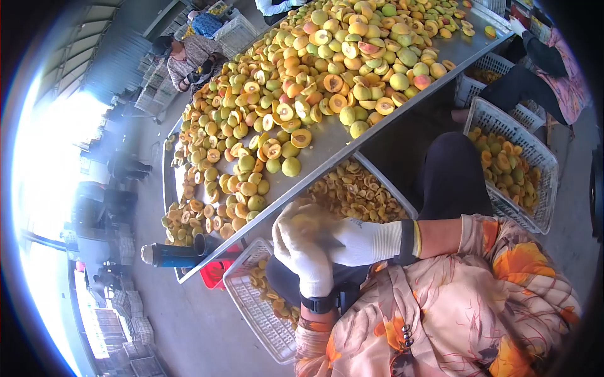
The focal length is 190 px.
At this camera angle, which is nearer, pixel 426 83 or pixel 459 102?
pixel 426 83

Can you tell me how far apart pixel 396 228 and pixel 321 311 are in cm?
18.9

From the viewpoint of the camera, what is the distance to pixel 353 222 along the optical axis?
11.84 inches

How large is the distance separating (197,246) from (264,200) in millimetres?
387

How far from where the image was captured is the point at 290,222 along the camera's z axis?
0.296 metres

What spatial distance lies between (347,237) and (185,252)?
0.688 m

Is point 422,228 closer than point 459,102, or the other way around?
point 422,228

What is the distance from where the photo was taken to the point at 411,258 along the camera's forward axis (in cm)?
26.3

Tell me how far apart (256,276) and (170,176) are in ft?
2.769

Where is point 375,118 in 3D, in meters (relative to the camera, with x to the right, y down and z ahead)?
(0.187, -0.223, 0.510)

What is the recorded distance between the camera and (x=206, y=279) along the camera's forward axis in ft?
3.030

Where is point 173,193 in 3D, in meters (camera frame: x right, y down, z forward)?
(-0.853, -0.006, 0.981)

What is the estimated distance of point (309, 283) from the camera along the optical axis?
0.298 meters

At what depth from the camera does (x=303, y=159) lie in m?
0.624

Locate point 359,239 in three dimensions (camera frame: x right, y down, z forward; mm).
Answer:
(72, 68, 280)

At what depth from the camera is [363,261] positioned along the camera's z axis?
0.279 metres

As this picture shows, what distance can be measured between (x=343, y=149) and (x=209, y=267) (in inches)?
39.82

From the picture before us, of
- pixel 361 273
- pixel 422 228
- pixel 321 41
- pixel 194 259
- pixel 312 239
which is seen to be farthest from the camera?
pixel 194 259

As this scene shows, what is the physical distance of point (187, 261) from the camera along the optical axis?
65.7 cm

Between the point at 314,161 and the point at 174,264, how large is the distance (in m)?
0.684

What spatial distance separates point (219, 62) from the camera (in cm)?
114.6

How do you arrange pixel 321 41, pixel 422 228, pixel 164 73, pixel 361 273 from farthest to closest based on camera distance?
pixel 164 73 > pixel 321 41 > pixel 361 273 > pixel 422 228
